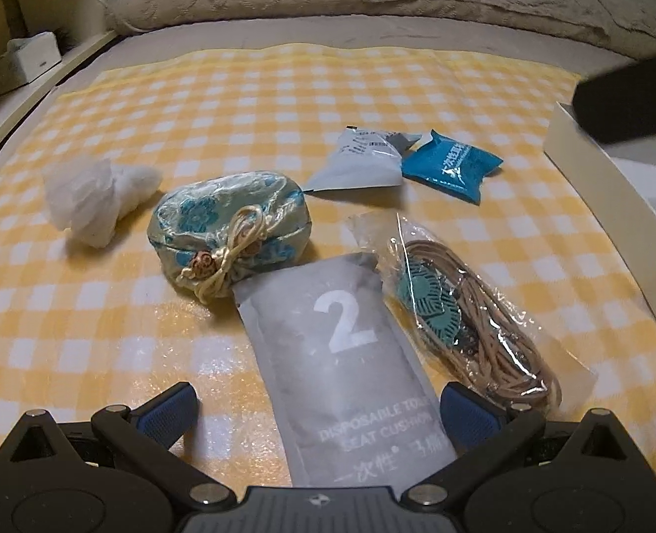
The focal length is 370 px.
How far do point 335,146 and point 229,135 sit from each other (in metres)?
0.093

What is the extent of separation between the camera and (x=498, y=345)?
15.9 centimetres

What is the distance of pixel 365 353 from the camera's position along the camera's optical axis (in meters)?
0.144

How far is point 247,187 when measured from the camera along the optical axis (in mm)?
184

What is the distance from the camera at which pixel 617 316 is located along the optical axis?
0.180 metres

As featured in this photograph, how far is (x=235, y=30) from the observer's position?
0.559 metres

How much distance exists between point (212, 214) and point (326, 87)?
0.269 m

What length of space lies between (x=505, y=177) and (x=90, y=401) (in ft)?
1.049

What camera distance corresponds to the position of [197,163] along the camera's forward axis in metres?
0.271

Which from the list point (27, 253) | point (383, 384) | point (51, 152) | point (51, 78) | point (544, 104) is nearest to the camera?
point (383, 384)

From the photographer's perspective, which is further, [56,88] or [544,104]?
[56,88]

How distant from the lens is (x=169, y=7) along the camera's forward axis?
0.585 m

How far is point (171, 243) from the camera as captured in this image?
16.9 centimetres

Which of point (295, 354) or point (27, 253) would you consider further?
point (27, 253)

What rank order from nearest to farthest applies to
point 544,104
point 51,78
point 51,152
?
1. point 51,152
2. point 544,104
3. point 51,78

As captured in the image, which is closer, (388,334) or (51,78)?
(388,334)

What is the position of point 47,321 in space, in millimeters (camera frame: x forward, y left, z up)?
(168, 164, -28)

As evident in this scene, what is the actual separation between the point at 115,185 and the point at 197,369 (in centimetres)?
13.6

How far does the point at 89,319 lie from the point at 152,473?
5.78 inches

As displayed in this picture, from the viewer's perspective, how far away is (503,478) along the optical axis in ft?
0.188

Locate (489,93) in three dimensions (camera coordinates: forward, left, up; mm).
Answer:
(377, -193, 210)

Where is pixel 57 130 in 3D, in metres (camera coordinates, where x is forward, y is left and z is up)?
(0.329, 0.317, 0.171)
